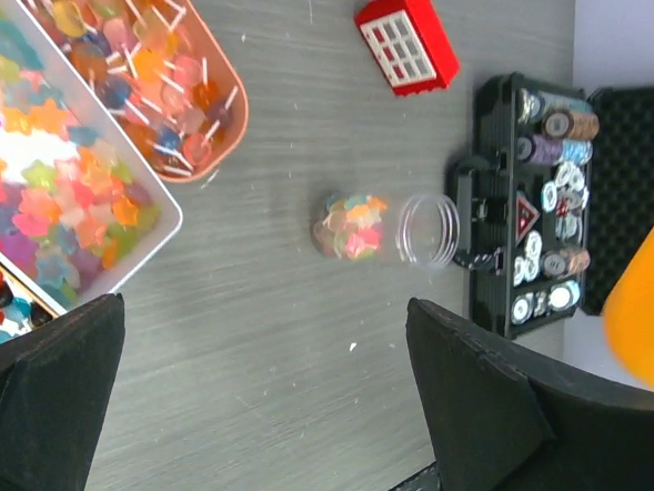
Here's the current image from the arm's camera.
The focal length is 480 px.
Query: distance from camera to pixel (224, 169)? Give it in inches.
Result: It's 15.6 in away.
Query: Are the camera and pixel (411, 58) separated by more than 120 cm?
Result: no
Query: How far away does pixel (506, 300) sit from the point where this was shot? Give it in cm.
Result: That's 62.7 cm.
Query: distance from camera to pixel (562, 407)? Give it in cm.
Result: Maybe 7.4 cm.
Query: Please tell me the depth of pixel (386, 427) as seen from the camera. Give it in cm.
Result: 57.0 cm from the camera.
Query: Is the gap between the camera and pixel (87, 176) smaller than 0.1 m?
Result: no
